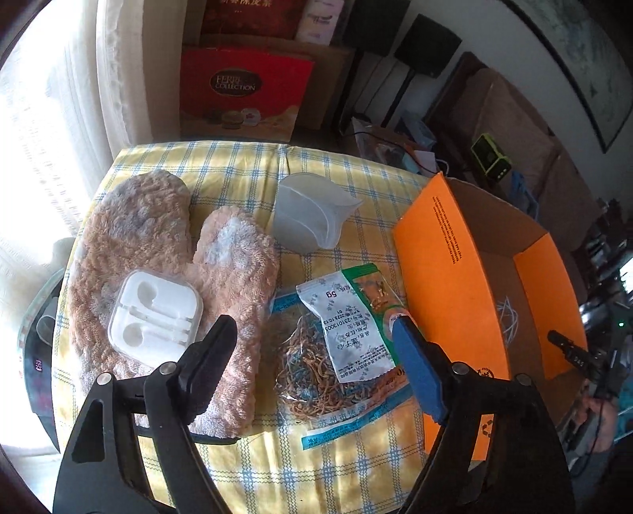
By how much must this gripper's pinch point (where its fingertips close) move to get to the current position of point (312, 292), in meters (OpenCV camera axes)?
(-0.001, -0.007, 0.047)

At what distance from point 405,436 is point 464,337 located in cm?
9.9

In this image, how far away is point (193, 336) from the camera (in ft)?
0.443

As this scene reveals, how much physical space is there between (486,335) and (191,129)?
676 mm

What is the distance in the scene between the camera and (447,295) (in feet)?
0.560

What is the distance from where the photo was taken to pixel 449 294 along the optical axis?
0.168 meters

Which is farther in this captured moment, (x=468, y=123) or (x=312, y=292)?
(x=468, y=123)

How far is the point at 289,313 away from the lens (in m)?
0.166

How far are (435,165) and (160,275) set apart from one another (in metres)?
0.855

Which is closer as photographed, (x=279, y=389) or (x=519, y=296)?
(x=279, y=389)

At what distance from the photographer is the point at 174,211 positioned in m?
0.169

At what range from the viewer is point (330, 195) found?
0.175 m

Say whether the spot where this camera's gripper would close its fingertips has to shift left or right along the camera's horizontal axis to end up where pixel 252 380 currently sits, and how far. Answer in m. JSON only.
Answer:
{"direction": "left", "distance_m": 0.038}

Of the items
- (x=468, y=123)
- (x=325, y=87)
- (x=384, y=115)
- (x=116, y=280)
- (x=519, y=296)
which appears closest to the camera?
(x=116, y=280)

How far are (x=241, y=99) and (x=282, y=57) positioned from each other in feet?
0.456

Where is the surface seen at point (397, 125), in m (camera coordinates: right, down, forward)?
(0.385, -0.601, 0.972)

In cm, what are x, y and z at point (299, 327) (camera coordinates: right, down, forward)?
(-1.1, 5.1, 16.5)

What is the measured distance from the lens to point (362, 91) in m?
0.833

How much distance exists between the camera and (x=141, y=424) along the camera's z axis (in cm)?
9.6

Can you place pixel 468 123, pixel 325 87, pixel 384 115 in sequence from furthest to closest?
1. pixel 384 115
2. pixel 468 123
3. pixel 325 87

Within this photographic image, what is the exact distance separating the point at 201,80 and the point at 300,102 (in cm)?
24.1

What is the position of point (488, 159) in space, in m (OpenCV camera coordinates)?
(0.499, -0.275, 0.534)

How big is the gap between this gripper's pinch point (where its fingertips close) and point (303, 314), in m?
0.040

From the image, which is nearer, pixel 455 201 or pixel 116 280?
pixel 116 280

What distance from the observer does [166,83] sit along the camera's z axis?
0.893 ft

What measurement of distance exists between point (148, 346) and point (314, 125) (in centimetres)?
69.9

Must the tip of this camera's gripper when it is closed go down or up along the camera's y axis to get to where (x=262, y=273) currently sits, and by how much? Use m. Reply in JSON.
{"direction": "up", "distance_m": 0.023}
